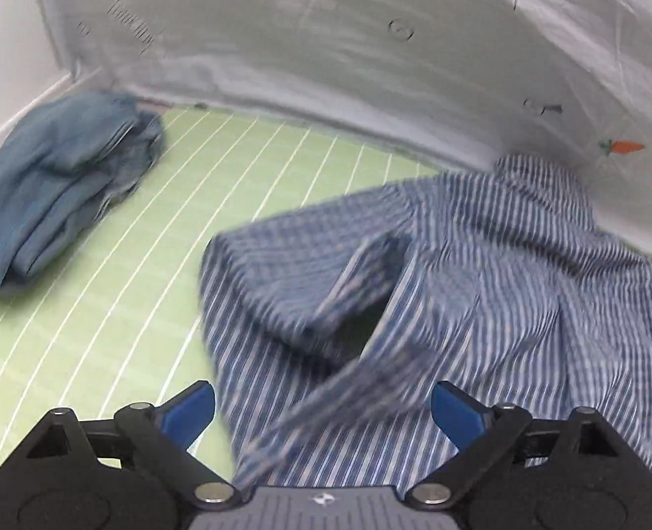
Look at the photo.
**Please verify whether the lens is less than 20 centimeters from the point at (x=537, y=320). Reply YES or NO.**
NO

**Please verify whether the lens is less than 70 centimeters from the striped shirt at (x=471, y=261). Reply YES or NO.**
YES

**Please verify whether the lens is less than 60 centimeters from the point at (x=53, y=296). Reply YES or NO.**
YES

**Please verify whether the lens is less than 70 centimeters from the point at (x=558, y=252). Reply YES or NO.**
YES

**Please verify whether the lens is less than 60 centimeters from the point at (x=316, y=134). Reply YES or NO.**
YES

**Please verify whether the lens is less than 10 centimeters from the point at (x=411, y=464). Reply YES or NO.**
NO

